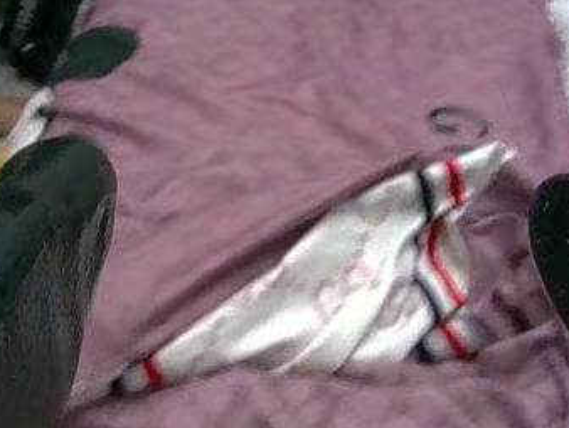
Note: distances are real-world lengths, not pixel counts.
1. Measure how far the spot at pixel (x=443, y=83) and the spot at pixel (x=537, y=177) are from each other. No need to be exact.
Best guess: 119 millimeters.
2. If you stretched a string from the spot at pixel (x=155, y=277) straight to the spot at pixel (x=177, y=49), how long would it be? No need to be exact.
It's about 275 millimeters.
3. Estimate the distance that separates the spot at pixel (x=29, y=305) and the spot at pixel (x=130, y=85). No need to be exact.
Roughly 441 millimeters.
4. Give me the range from the camera to the spot at pixel (x=155, y=277). No need to be exact.
313 millimeters or so.
5. What's farther from the viewpoint: the spot at pixel (x=537, y=177) or the spot at pixel (x=29, y=305)?
My answer is the spot at pixel (x=537, y=177).
6. Please identify which of the spot at pixel (x=130, y=85) and the spot at pixel (x=122, y=285) is nearest the camera.
The spot at pixel (x=122, y=285) is nearer the lens.
7. Is it more than 200 millimeters from the camera to the spot at pixel (x=177, y=49)?
Yes
